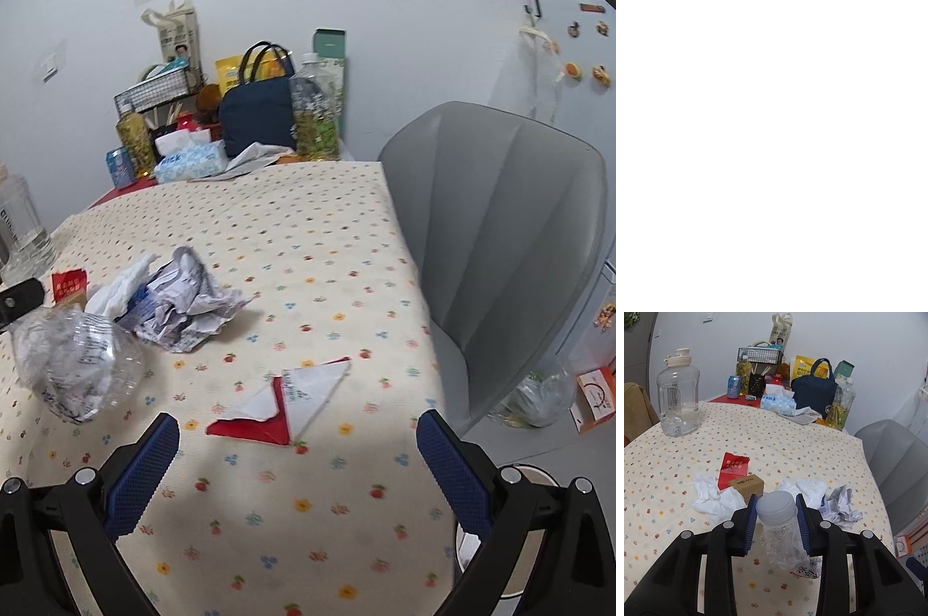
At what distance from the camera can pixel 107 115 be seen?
2.481ft

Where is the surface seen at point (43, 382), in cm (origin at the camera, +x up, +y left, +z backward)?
(-3.9, 14.7, -11.5)

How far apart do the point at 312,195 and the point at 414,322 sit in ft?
0.86

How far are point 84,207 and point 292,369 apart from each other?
134.1 centimetres

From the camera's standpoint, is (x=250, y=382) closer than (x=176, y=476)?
No

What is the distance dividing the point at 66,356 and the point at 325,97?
1.833 feet

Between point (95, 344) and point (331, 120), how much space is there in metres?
0.54

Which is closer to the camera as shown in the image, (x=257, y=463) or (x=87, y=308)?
(x=257, y=463)

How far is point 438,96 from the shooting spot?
74.4 centimetres

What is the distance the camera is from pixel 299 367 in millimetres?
187

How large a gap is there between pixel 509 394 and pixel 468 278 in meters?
0.53

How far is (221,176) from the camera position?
1.723ft

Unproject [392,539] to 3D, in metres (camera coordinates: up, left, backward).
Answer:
(-0.106, -0.041, -0.106)

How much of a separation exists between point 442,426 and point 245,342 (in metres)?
0.15

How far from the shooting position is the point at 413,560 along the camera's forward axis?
0.315ft

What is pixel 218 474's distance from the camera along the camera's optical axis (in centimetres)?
13.6

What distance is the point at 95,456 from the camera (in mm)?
139

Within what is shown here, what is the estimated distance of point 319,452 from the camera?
0.14 meters

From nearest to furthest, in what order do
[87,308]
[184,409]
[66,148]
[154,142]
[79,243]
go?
[184,409] → [87,308] → [79,243] → [154,142] → [66,148]

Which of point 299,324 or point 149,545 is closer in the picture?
point 149,545

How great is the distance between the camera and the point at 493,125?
408mm

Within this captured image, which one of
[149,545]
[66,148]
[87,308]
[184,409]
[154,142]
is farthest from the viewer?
[66,148]

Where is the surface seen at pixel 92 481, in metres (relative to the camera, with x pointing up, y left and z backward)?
(-0.046, 0.058, -0.055)
